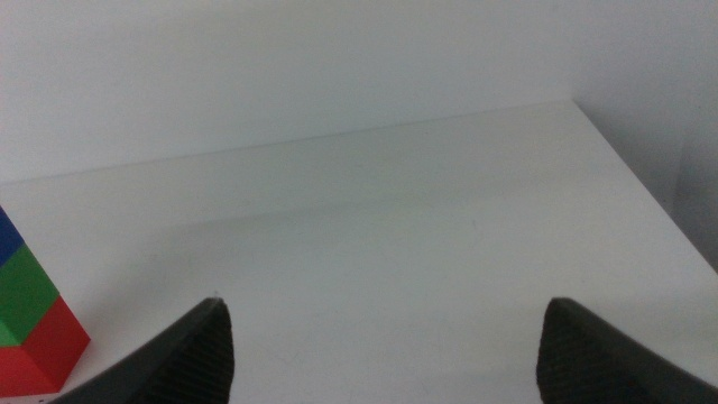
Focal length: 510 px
What's the spatial distance between pixel [627, 38] and the red cube at pixel [46, 348]? around 652 mm
Camera distance of the red cube at pixel [46, 348]? around 360 mm
Which sits further from the lens, pixel [478, 221] or pixel [443, 23]? pixel [443, 23]
Tell me the distance from the camera to pixel [652, 120]. around 647 mm
